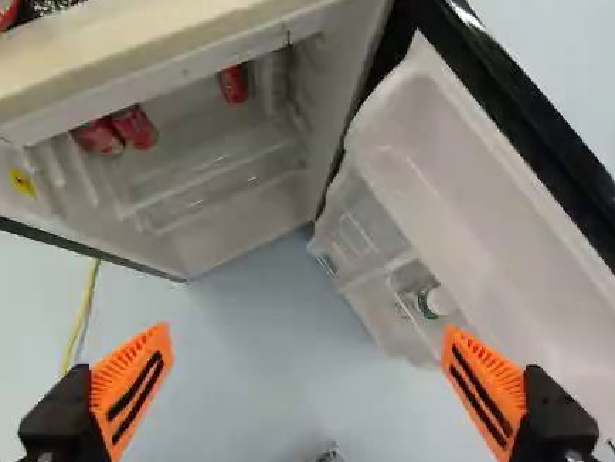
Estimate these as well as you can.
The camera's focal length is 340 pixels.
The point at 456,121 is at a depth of 12 in.
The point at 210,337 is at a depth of 37 in.
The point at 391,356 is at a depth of 39 in.
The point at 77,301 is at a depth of 36 in.
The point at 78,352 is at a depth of 35 in.
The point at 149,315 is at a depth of 37 in.
